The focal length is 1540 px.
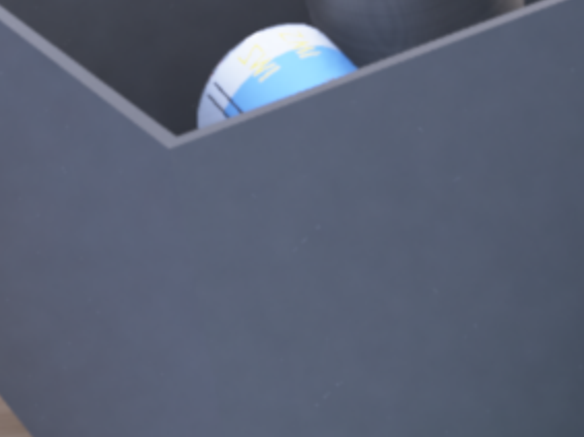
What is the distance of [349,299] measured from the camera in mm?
422

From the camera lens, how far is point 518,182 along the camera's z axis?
1.438 ft

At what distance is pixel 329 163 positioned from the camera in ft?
1.315

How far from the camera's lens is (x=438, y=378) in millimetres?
452

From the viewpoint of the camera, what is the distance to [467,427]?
46.7 centimetres

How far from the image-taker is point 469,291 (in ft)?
1.460
